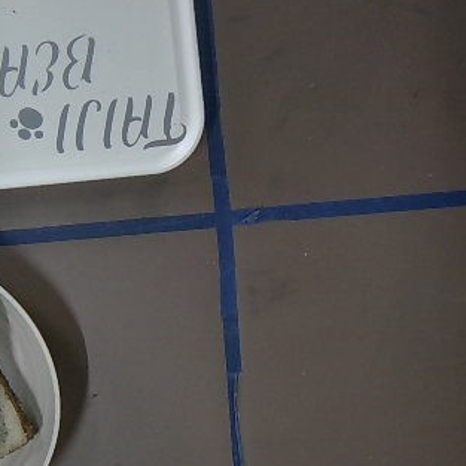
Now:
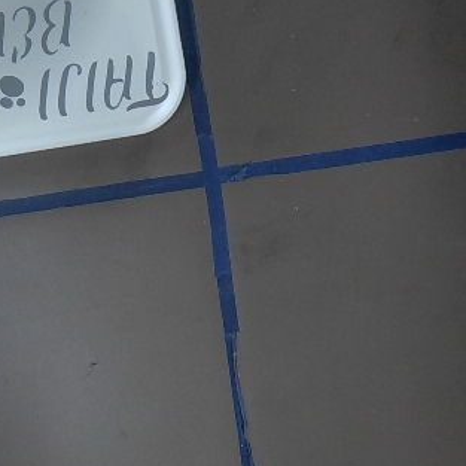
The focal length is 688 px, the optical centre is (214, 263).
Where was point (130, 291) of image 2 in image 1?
[136, 326]
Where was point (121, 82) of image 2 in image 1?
[139, 121]
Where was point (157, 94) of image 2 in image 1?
[174, 134]
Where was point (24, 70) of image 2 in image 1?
[44, 103]
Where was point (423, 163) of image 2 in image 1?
[434, 217]
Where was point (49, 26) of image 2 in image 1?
[72, 61]
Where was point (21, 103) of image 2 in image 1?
[39, 135]
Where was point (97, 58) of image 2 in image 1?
[117, 96]
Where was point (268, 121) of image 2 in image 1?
[283, 167]
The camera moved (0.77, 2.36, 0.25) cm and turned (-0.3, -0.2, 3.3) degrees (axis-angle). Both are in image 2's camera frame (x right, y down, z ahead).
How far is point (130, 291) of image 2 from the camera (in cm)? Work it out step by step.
In image 1: (136, 326)
Lens distortion: small
Without the rotation = (136, 326) rotated by (0.3, 0.2, -3.3) degrees = (142, 327)
Parallax in y = 327 - 291 = 36 px
Pixels from centre = 327 - 263 = 64 px
Depth = (focal length * move down - pixels from centre * move ahead) / parallax = (688 * 2.36 - 64 * 0.25) / 36 = (1623.68 - 16) / 36 = 1607.68 / 36 = 44.7 cm
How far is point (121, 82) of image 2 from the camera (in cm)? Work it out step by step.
In image 1: (139, 121)
Lens distortion: small
Without the rotation = (139, 121) rotated by (0.3, 0.2, -3.3) degrees = (133, 122)
Parallax in y = 122 - 82 = 40 px
Pixels from centre = 122 - 263 = -141 px
Depth = (focal length * move down - pixels from centre * move ahead) / parallax = (688 * 2.36 - (-141) * 0.25) / 40 = (1623.68 - (-35.25)) / 40 = 1658.93 / 40 = 41.5 cm
